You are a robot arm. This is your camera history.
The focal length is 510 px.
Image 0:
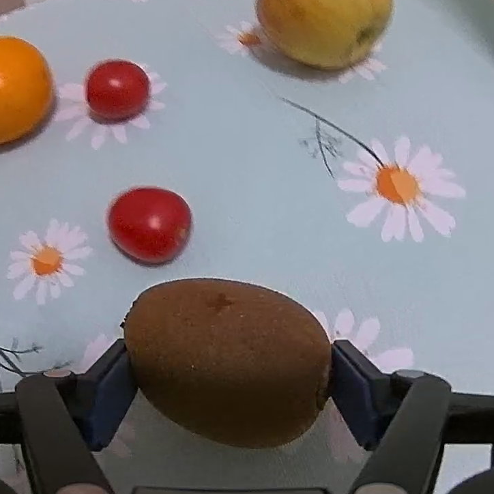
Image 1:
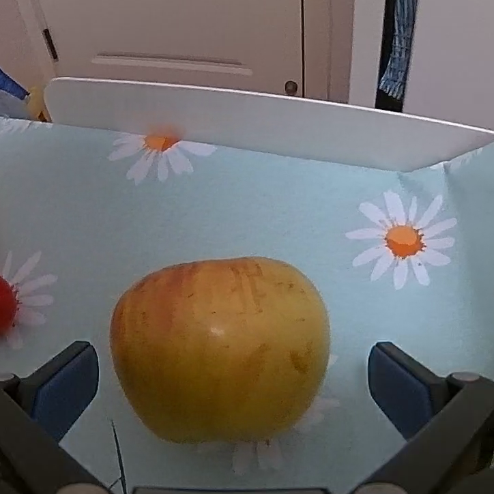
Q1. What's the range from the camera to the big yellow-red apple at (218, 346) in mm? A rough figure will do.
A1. 135 mm

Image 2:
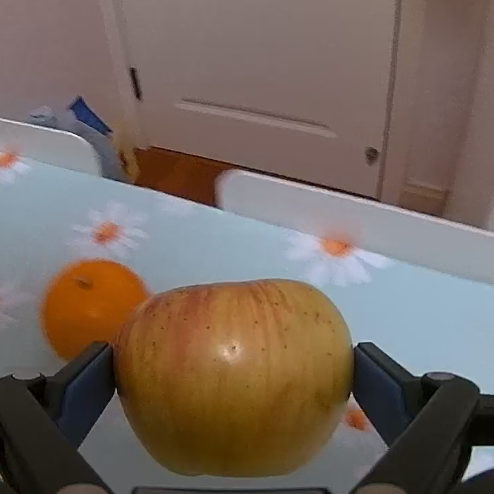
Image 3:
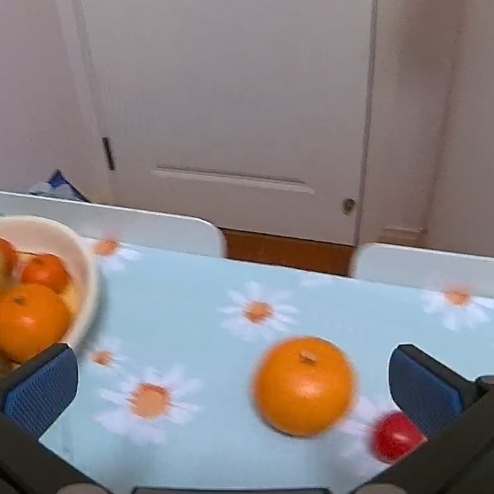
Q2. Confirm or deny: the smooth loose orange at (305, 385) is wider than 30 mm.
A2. Yes

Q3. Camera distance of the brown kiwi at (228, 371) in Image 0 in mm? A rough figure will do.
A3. 117 mm

